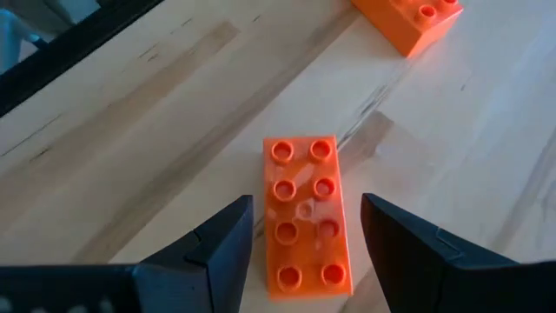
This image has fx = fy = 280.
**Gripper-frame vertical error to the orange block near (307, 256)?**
Move 2.0 centimeters down.

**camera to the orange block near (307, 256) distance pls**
11.2 centimeters from the camera.

